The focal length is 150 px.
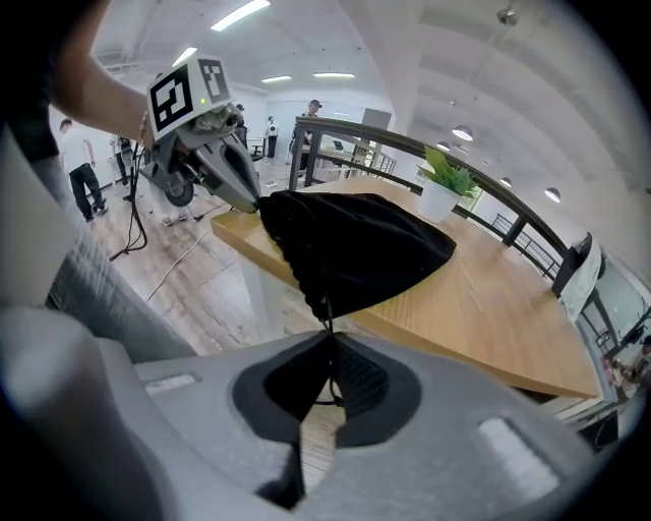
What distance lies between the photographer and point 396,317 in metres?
0.119

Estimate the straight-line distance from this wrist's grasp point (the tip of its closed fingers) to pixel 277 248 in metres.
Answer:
0.091

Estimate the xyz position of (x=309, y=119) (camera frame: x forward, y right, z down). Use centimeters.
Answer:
(81.4, -12.5, -89.0)

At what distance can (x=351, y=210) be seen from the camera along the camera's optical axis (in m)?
0.250

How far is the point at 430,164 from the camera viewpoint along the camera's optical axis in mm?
353

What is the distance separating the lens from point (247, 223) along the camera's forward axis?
0.184 metres

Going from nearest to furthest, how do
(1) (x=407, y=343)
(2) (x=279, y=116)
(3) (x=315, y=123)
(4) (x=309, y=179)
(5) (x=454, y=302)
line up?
(1) (x=407, y=343), (5) (x=454, y=302), (3) (x=315, y=123), (4) (x=309, y=179), (2) (x=279, y=116)

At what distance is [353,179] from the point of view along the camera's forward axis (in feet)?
1.832

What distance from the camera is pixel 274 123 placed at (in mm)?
4123

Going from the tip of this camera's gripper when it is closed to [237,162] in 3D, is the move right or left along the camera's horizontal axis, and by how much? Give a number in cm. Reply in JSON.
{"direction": "left", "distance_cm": 12.1}

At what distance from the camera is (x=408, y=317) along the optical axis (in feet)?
0.396

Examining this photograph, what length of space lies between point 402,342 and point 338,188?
0.388 meters

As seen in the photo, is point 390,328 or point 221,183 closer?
point 390,328

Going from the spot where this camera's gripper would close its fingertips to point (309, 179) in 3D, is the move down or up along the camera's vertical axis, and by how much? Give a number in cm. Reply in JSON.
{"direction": "up", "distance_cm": 61.2}

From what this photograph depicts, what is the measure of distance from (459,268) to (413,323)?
173mm

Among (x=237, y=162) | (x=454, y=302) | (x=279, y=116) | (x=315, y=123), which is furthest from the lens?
(x=279, y=116)

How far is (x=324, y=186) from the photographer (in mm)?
396

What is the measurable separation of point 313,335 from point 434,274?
0.174 metres

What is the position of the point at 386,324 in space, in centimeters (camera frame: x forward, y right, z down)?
(11.6, 4.7, 5.7)

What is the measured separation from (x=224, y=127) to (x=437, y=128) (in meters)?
6.852

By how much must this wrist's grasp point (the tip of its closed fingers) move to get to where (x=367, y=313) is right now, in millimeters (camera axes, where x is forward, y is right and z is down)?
(13, 39, -4)

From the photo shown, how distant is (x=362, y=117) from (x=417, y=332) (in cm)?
572.4

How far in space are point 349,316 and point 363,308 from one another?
2.0 centimetres

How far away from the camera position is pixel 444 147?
13.556ft

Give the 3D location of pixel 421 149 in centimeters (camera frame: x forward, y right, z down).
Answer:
(65.5, 49.8, -56.8)

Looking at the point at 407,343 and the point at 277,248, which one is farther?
the point at 277,248

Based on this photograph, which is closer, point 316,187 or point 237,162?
point 237,162
